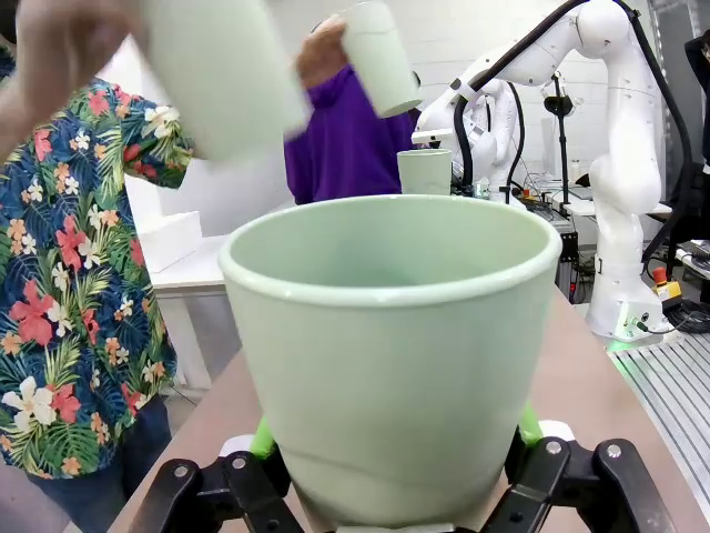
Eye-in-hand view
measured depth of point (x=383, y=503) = 8.7 cm
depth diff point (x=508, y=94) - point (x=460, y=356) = 161.0 cm
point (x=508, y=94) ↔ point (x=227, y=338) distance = 204.7 cm
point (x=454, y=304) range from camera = 6.3 cm
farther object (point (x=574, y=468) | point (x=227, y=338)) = point (x=227, y=338)
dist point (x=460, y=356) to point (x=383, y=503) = 4.7 cm
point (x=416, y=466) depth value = 8.0 cm
